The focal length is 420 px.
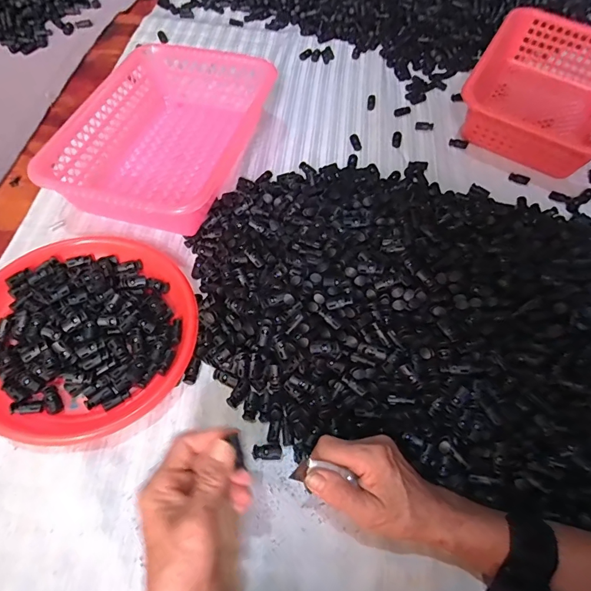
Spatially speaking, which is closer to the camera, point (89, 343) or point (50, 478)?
point (50, 478)

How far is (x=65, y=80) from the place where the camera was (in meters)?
0.663

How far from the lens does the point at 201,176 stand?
558 mm

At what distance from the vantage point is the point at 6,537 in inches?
13.68

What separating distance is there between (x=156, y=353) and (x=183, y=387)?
4.4 cm

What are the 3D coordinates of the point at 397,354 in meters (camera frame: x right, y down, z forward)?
(0.096, 0.056, 0.403)

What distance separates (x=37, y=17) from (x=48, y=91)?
0.194 metres

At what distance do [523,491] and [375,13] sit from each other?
0.793 meters

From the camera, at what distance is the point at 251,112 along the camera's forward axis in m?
0.627

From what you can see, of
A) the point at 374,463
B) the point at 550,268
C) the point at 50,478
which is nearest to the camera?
the point at 374,463

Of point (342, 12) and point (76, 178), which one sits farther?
point (342, 12)

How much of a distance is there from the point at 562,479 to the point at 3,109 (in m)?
0.828

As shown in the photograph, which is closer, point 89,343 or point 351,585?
point 351,585

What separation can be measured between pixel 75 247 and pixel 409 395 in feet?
1.303

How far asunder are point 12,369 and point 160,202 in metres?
0.255

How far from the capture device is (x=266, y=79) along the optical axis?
591 mm

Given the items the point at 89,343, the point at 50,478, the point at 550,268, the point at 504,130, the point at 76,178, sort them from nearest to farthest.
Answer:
the point at 50,478 < the point at 89,343 < the point at 550,268 < the point at 76,178 < the point at 504,130

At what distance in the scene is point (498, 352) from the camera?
0.401 meters

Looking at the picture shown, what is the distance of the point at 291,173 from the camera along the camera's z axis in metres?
0.582

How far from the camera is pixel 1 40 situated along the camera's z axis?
68.8cm

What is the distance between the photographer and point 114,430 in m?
0.394

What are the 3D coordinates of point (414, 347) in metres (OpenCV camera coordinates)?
(0.115, 0.050, 0.411)

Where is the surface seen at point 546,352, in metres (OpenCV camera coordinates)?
(0.234, 0.053, 0.401)
